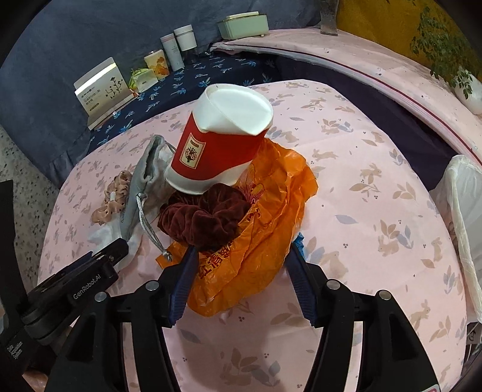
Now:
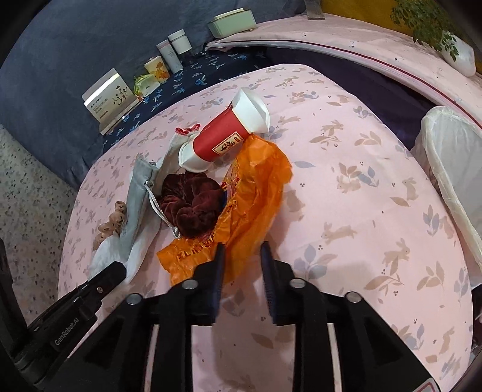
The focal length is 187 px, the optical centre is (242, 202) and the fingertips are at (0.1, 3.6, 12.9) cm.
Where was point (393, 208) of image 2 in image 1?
[423, 270]
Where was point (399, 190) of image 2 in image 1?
[428, 252]
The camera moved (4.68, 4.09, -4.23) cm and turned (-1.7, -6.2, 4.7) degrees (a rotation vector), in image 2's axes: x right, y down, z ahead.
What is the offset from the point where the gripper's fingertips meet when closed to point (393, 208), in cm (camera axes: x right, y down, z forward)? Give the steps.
In image 1: (423, 270)
Lens distortion: too large to triangulate
Estimated depth ≈ 12.6 cm
Right of the camera ≈ 13.5 cm
Down from the camera ≈ 0.5 cm
From the fingertips = (right, down, depth) - fingertips = (13.5, 0.5, 12.6) - (0.1, 3.6, 12.9) = (13.4, -3.1, -0.3) cm
Between the fingers? no
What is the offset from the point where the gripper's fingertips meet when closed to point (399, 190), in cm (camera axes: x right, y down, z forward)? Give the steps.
In image 1: (428, 252)
Lens distortion: too large to triangulate
Estimated depth ≈ 13.0 cm
Right of the camera ≈ 14.9 cm
Down from the camera ≈ -1.1 cm
From the fingertips = (right, down, depth) - fingertips = (14.9, -1.1, 13.0) - (0.1, 3.6, 12.9) = (14.8, -4.7, 0.1) cm
Between the fingers? no
